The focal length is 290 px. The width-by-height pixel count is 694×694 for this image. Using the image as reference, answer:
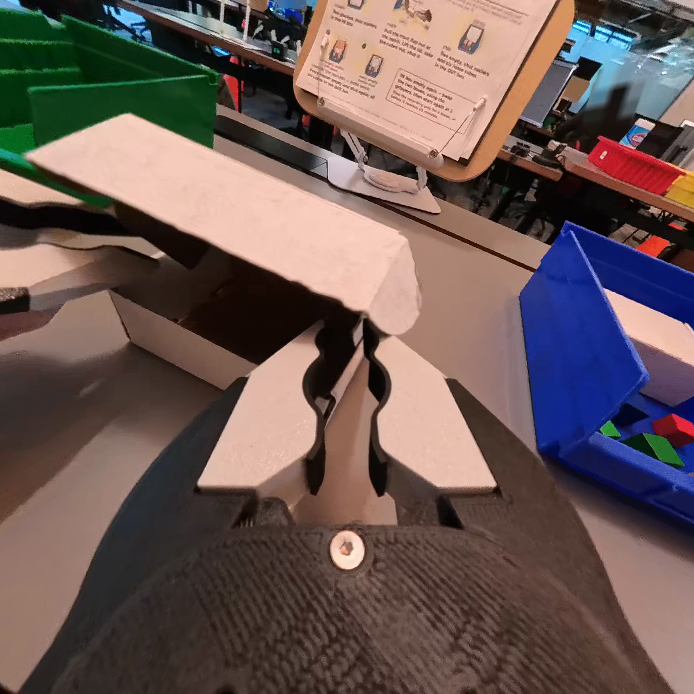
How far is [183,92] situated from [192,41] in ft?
6.777

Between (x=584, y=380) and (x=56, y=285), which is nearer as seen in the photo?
(x=56, y=285)

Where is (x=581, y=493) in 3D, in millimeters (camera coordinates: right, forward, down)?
(181, 226, 114)

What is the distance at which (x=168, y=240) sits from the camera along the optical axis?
173 mm

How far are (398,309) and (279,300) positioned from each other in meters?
0.129

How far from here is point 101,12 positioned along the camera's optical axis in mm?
2595

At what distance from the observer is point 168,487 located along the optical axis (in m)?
0.063

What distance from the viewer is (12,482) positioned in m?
0.143

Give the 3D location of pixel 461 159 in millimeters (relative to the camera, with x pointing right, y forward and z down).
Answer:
(164, 416, -267)

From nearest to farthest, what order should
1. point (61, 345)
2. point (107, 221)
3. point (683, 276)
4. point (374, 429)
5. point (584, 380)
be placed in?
point (374, 429)
point (107, 221)
point (61, 345)
point (584, 380)
point (683, 276)

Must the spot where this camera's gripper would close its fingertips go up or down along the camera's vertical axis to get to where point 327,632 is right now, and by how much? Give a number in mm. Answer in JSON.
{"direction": "down", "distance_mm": 55}

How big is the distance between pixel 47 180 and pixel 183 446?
0.306 meters

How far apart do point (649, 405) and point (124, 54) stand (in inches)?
31.14

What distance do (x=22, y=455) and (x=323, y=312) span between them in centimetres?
18.4

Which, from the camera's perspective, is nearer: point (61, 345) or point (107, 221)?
point (107, 221)

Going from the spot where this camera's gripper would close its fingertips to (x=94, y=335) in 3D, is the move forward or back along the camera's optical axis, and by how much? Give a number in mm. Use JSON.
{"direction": "forward", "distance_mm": 54}

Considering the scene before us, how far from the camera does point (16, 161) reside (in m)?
0.231

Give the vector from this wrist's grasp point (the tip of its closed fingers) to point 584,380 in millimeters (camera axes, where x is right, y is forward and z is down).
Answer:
(176, 63, 39)

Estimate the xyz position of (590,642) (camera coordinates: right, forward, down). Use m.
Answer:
(0.034, 0.040, 0.041)

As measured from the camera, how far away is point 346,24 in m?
0.424

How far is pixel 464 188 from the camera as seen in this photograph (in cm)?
337.2

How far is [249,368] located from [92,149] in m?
0.117

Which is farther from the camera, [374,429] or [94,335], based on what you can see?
[94,335]

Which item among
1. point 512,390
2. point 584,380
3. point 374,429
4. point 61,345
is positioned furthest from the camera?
point 512,390

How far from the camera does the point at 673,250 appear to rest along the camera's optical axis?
3479 mm

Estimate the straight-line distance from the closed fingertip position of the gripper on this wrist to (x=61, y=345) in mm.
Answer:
197

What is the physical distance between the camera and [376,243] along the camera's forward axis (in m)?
0.122
